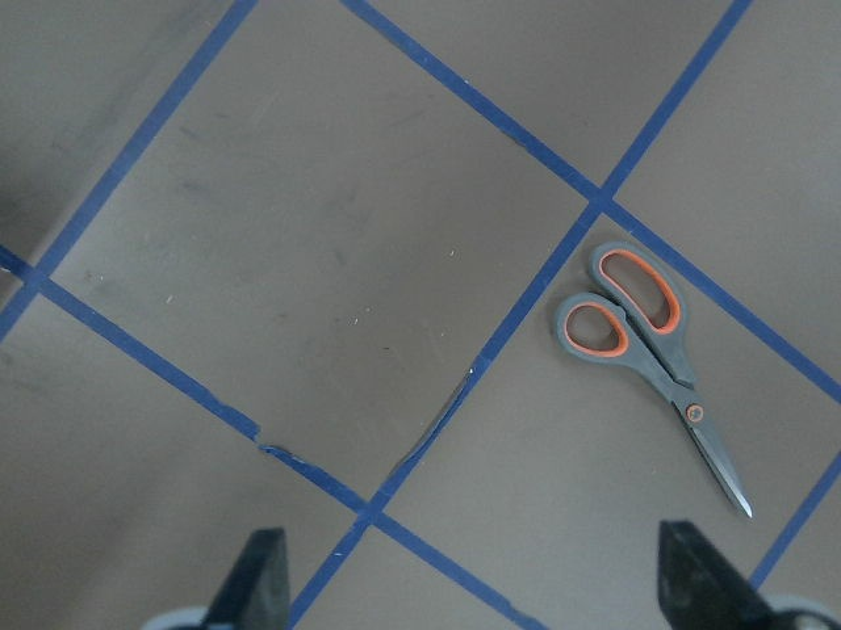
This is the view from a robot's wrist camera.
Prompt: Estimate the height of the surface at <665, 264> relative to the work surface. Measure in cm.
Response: The surface at <665, 264> is 0.0cm above the work surface.

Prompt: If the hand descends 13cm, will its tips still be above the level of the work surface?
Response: Yes

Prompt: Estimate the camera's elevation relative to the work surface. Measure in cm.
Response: The camera is 36.6cm above the work surface.

